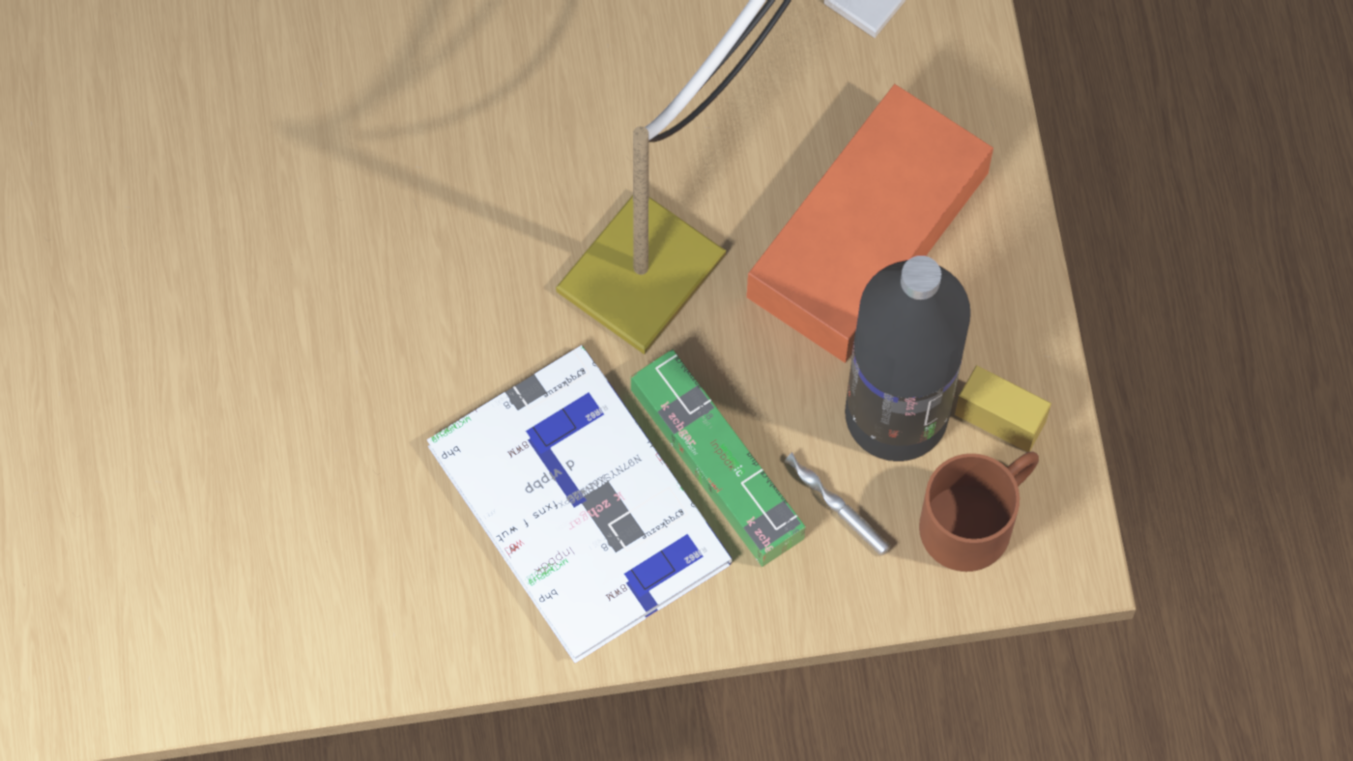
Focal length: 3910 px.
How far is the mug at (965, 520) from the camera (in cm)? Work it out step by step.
Real size ≈ 9.8 cm
Edges: (948, 568), (988, 457)
Size in the image = √((988 - 948)² + (568 - 457)²) = 118 px
Depth = focal length · real size / size in the image = 3910 · 9.8 / 118 = 324.7 cm
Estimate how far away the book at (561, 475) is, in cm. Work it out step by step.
Real size ≈ 22.9 cm
Edges: (505, 392), (654, 612)
Size in the image = √((654 - 505)² + (612 - 392)²) = 266 px
Depth = focal length · real size / size in the image = 3910 · 22.9 / 266 = 336.6 cm
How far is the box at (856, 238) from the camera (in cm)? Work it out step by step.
Real size ≈ 22.4 cm
Edges: (791, 325), (947, 118)
Size in the image = √((947 - 791)² + (325 - 118)²) = 259 px
Depth = focal length · real size / size in the image = 3910 · 22.4 / 259 = 338.2 cm
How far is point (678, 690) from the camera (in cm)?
399.6
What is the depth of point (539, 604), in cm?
321.3
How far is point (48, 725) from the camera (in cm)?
319.1
